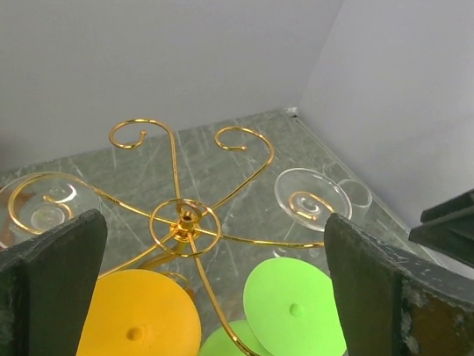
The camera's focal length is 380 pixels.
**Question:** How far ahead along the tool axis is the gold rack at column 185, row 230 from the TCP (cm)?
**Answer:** Roughly 7.5 cm ahead of the tips.

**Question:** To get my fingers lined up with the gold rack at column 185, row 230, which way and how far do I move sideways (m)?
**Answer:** Around 0.030 m to the left.

